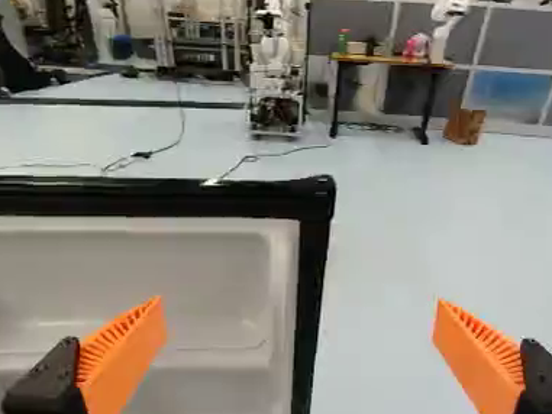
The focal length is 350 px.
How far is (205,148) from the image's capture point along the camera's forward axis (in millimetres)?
3058

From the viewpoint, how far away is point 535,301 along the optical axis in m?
1.367

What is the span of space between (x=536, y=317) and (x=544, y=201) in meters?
1.345

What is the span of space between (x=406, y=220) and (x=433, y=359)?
1013 millimetres

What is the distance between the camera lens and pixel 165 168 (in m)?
2.644

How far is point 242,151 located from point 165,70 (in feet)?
12.904

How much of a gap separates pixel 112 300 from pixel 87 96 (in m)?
5.154

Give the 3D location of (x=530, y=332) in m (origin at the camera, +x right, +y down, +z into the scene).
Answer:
(0.985, 0.485, 1.222)

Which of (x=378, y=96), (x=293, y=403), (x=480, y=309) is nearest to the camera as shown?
(x=293, y=403)

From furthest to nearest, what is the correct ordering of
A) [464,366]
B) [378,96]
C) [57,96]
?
[57,96]
[378,96]
[464,366]

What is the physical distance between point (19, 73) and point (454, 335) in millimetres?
5921

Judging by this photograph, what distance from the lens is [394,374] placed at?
1053 mm

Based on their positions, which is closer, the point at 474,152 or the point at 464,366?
the point at 464,366

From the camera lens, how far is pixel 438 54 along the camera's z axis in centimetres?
321.1

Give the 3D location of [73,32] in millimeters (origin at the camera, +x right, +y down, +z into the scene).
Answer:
(-4154, -3575, 7639)

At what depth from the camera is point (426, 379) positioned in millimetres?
1033

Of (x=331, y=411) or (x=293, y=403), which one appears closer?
(x=293, y=403)

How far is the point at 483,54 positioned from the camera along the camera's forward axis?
3.441 meters

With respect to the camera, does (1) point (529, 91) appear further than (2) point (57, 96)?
No

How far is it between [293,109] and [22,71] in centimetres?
383.1

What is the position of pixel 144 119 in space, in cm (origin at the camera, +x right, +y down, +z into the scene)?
(-138.5, -91.6, 384.8)

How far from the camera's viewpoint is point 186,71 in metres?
6.136

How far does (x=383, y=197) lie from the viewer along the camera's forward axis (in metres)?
2.265
